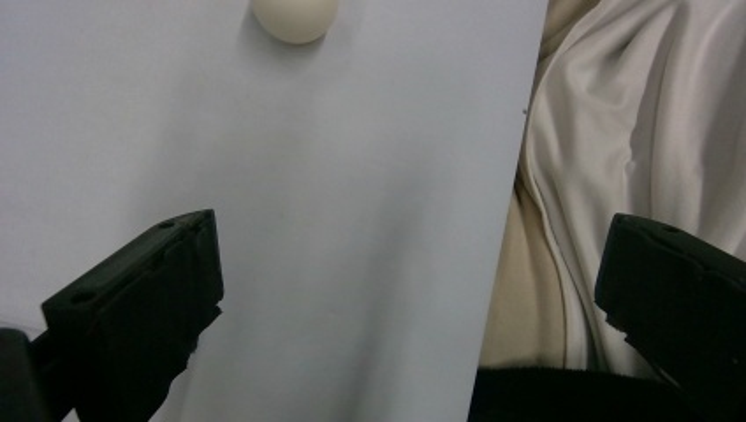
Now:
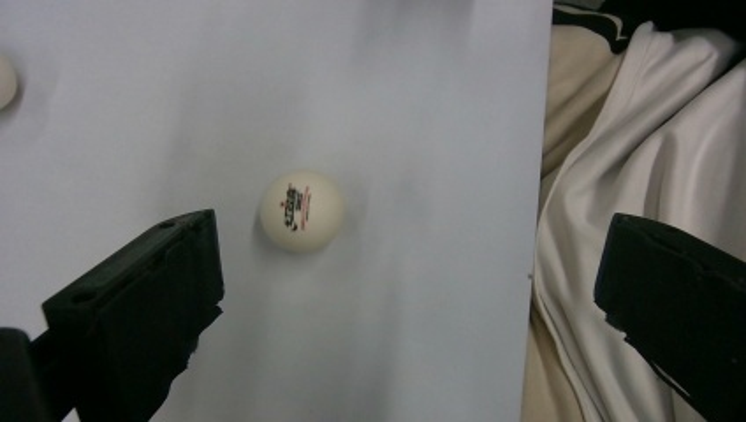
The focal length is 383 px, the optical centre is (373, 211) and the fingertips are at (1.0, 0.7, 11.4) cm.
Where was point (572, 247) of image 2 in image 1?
[569, 111]
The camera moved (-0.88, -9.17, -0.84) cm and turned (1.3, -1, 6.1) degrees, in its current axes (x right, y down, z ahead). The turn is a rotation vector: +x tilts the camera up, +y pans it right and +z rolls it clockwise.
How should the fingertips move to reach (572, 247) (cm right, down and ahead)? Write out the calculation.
In image 1: (569, 111)
Lens distortion: small
Corrected for the turn = (569, 111) rotated by (-1.3, 1, -6.1) degrees = (565, 99)
Parallax in y = 99 − 247 = -148 px
Pixels from centre = 99 − 211 = -112 px
Depth = (focal length × move down − pixels from centre × move ahead) / parallax = (383 × (-9.17) − (-112) × (-0.84)) / (-148) = (-3512.11 − 94.08) / (-148) = -3606.19 / (-148) = 24.4 cm
Right of the camera = (x − centre x) × depth / focal length = (572 − 373) × 24.4 / 383 = 12.7 cm
Down from the camera = (y − centre y) × depth / focal length = (247 − 211) × 24.4 / 383 = 2.3 cm
From the fingertips = (right, down, depth) − fingertips = (12.7, 2.3, 24.4) − (1.0, 0.7, 11.4) = (11.7, 1.6, 13.0) cm
Between the fingers? no
